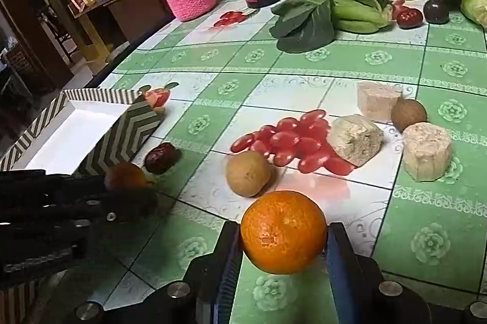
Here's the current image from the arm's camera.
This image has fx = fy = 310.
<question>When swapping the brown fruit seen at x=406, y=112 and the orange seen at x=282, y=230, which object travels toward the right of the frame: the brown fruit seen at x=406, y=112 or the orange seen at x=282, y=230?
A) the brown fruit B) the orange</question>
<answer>B</answer>
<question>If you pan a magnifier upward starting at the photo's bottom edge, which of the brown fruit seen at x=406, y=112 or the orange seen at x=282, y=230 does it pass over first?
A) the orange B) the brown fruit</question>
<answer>A</answer>
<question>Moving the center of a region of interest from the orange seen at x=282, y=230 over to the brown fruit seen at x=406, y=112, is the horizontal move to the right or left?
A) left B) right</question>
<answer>B</answer>
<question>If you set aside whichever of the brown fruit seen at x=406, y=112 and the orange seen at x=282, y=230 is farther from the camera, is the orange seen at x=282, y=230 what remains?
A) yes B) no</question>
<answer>A</answer>
